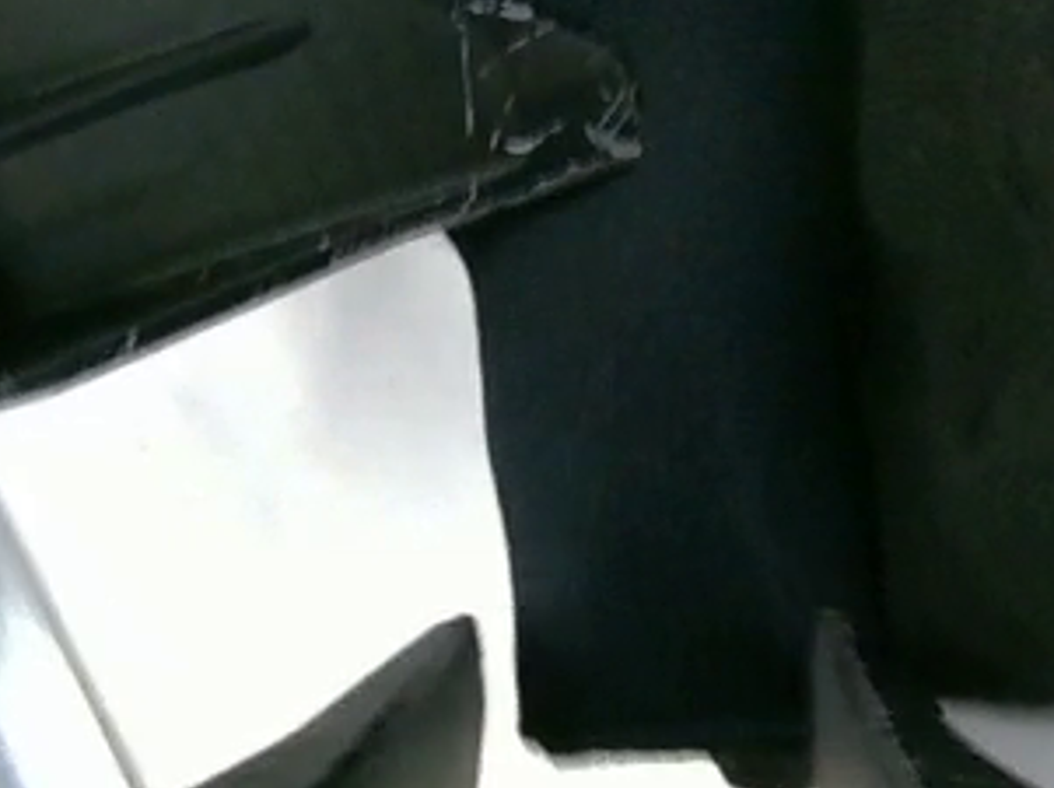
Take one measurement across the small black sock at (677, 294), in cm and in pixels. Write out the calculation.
Real span ≈ 3.9 cm
Edge pixels: (477, 305), (844, 285)
Apparent span = √((844 − 477)² + (305 − 285)²) = 368 px
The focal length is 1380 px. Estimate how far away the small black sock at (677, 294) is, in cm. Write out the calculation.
Distance = focal length × real span / apparent span = 1380 × 3.9 / 368 = 14.6 cm
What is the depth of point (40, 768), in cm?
36.7
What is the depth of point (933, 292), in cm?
13.9
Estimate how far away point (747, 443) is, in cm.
13.8
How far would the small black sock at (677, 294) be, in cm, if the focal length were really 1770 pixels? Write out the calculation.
Distance = focal length × real span / apparent span = 1770 × 3.9 / 368 = 18.8 cm
